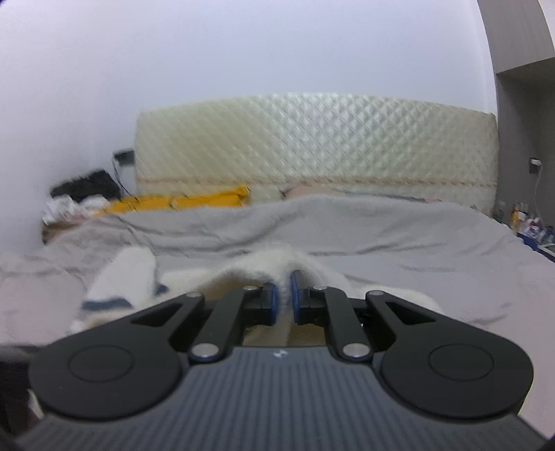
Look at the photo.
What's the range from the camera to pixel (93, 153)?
127.1 centimeters
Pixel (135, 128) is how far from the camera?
120.6 centimeters
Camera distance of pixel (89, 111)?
120.0 centimeters
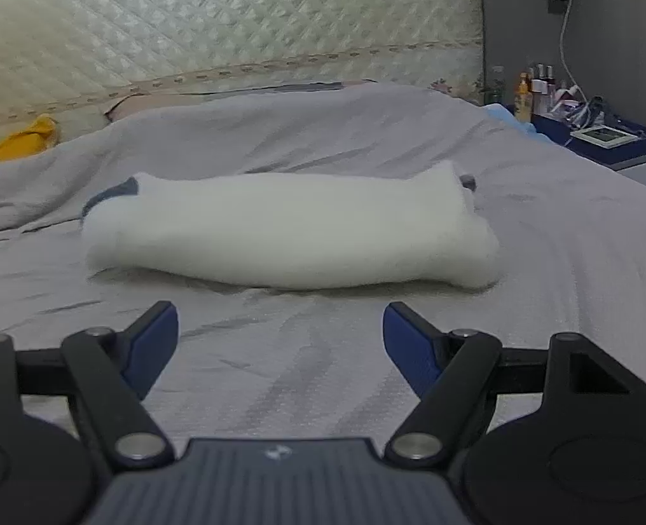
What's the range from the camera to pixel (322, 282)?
42.5 centimeters
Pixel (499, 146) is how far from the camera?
71.3 centimeters
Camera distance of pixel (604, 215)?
51.0 centimeters
